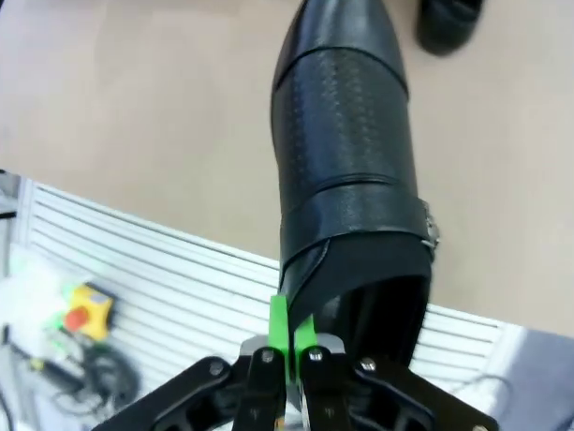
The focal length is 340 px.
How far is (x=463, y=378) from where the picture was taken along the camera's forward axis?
1.694 ft

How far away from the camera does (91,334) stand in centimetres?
52.8

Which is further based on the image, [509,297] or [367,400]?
[509,297]

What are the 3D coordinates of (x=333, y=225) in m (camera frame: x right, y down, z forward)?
(0.018, 0.004, 0.131)

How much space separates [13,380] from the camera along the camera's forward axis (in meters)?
0.636

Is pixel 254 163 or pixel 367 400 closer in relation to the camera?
pixel 367 400

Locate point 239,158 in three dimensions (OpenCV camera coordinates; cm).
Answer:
(-5.5, -6.6, 39.0)

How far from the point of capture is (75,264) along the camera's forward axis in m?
0.585

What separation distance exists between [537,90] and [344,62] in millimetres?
363

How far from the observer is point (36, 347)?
51.8cm

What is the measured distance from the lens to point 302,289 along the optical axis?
0.432 feet

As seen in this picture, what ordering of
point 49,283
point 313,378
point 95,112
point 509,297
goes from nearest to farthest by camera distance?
point 313,378, point 509,297, point 95,112, point 49,283

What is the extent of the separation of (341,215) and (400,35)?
13.01 inches

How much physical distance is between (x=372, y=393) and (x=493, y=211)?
0.349 m

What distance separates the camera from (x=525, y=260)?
362mm

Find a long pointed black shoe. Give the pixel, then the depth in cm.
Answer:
(348, 157), 14.1 cm

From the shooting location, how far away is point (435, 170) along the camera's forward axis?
36.7 cm

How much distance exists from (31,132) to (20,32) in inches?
8.39
